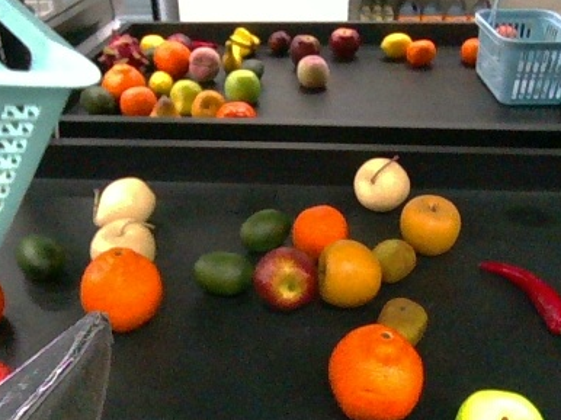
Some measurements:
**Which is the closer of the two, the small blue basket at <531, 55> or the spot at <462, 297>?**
Should be the spot at <462, 297>.

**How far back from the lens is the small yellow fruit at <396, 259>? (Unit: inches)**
30.8in from the camera.

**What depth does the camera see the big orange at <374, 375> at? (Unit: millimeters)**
Roughly 555mm.

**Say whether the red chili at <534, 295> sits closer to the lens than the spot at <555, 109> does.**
Yes

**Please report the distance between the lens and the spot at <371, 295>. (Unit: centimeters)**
73.2cm.

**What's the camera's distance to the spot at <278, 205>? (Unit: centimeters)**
Roughly 97.3cm from the viewpoint.

